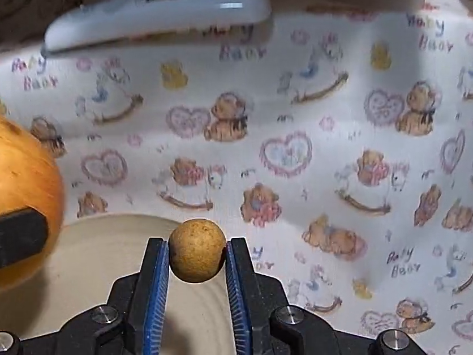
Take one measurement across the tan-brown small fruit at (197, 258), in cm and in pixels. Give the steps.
Actual span ≈ 2.3 cm
Endpoints: (197, 218), (197, 282)
Span in pixels = 282 - 218 = 64 px
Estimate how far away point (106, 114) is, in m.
0.223
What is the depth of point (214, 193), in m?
0.255
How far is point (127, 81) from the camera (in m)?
0.209
